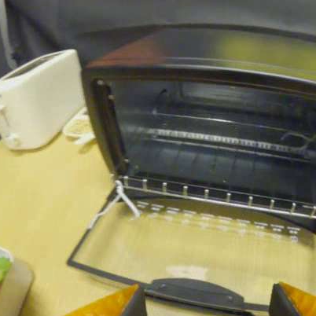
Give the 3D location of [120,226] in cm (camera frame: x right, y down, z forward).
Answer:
(-4.9, 9.4, 29.9)

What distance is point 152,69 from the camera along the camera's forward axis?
200mm

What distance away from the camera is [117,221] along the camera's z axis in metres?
0.306

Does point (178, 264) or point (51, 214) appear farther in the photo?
point (51, 214)

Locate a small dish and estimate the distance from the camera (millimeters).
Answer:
(80, 126), 482 millimeters

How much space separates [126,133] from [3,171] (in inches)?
12.72

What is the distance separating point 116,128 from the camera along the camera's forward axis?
0.271 m

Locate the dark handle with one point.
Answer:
[196, 294]

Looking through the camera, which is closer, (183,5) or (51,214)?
(51,214)

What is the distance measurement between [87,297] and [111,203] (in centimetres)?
13.4

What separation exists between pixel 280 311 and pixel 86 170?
0.360 m

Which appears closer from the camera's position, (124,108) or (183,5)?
(124,108)

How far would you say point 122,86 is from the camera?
261 mm

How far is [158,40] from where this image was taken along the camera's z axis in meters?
0.287

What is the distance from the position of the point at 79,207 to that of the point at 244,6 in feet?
1.948

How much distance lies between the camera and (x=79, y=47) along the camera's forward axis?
0.641 meters

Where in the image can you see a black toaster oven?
(251, 133)

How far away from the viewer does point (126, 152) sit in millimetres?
303

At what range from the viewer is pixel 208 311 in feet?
0.650

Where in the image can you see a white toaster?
(34, 98)

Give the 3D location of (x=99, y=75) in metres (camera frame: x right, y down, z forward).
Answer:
(-0.057, -0.088, 0.220)
